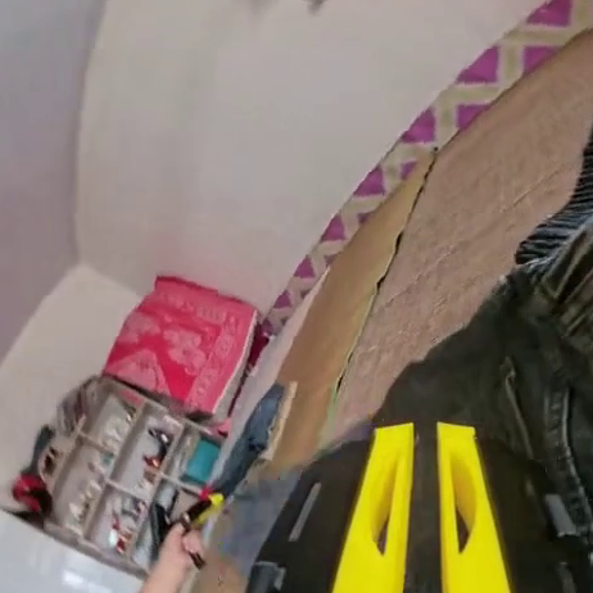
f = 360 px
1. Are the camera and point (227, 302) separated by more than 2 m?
yes
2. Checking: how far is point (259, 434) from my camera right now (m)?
The depth is 0.922 m.
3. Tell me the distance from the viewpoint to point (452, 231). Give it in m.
Maybe 0.707 m.
